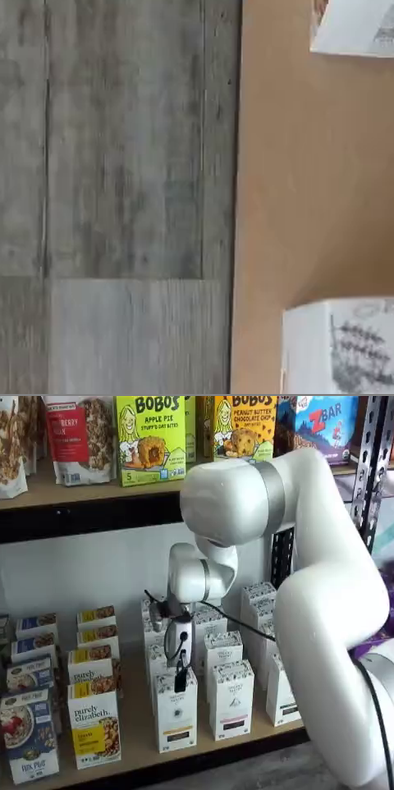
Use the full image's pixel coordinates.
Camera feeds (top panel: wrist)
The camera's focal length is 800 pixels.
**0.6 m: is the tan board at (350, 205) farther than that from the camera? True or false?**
false

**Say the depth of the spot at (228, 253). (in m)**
0.437 m

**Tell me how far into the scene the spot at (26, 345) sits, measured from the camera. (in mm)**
432 mm

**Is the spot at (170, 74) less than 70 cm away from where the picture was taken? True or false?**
true

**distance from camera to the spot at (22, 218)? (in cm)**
44.4 cm

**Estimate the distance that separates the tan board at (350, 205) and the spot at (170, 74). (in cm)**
14.3 cm

